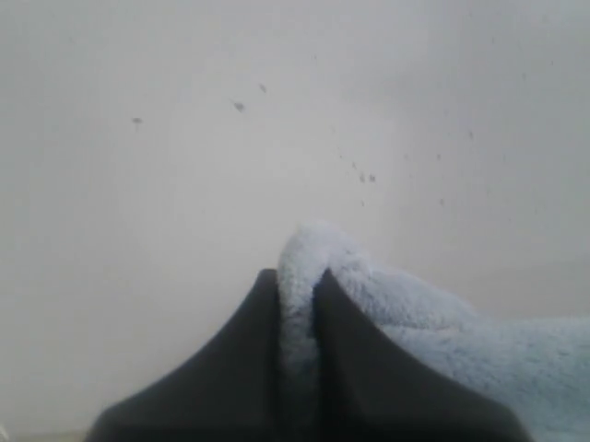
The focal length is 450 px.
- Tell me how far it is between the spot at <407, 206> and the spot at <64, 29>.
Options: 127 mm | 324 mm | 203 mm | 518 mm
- 324 mm
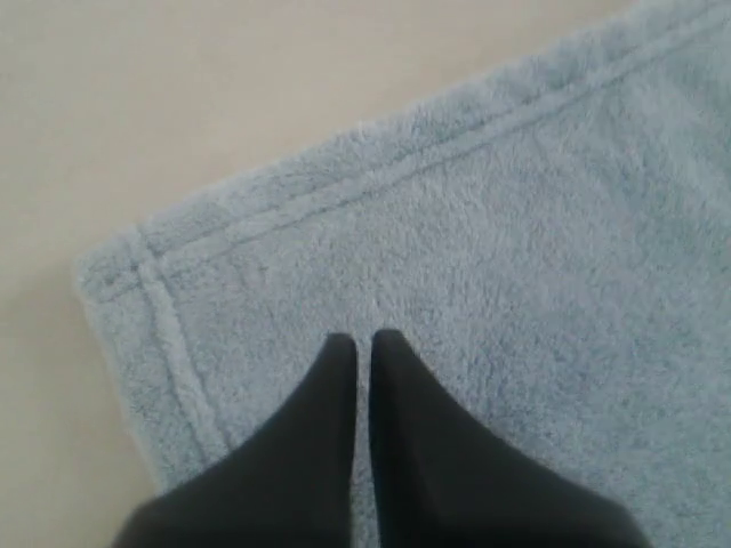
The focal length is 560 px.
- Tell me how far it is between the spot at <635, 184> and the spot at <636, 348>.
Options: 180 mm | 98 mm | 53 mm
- 53 mm
